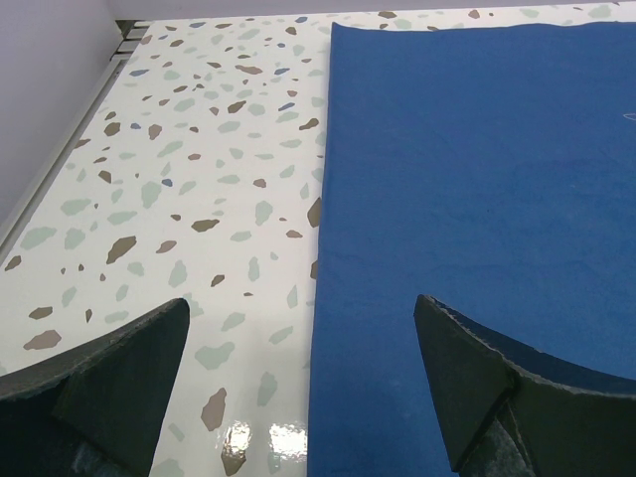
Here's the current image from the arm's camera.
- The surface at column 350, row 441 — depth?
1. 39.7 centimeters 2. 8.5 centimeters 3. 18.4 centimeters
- 3. 18.4 centimeters
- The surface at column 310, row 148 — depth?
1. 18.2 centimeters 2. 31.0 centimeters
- 2. 31.0 centimeters
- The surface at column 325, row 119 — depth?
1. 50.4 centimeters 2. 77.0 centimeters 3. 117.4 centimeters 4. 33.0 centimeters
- 4. 33.0 centimeters
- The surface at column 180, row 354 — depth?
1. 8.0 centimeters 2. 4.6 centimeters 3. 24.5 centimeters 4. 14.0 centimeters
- 4. 14.0 centimeters
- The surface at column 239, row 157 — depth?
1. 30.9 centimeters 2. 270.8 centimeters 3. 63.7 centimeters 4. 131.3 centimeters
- 1. 30.9 centimeters
